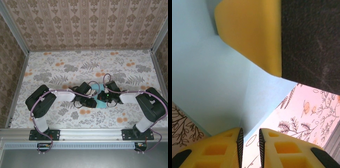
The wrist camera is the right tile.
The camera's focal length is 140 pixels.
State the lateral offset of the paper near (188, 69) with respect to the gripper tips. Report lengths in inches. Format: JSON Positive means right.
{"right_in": -1.2}
